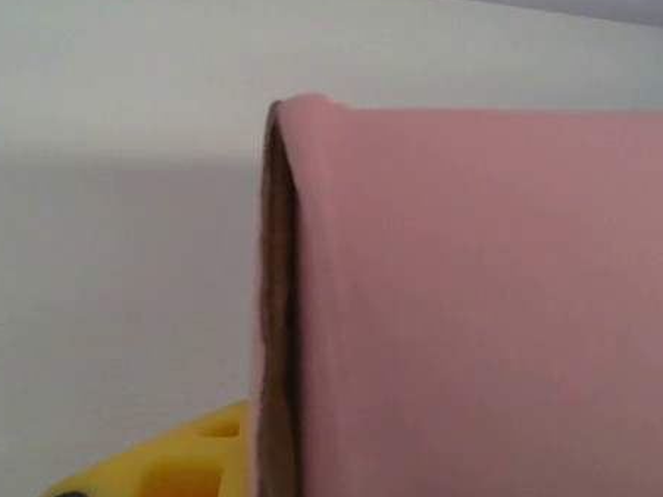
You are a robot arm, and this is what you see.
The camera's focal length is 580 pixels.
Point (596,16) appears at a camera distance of 700 millimetres.
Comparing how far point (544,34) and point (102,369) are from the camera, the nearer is point (102,369).
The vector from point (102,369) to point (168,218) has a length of 86 millimetres.
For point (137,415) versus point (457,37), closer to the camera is point (137,415).
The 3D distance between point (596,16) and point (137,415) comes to 703 millimetres.
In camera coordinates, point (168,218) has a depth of 288 millimetres.
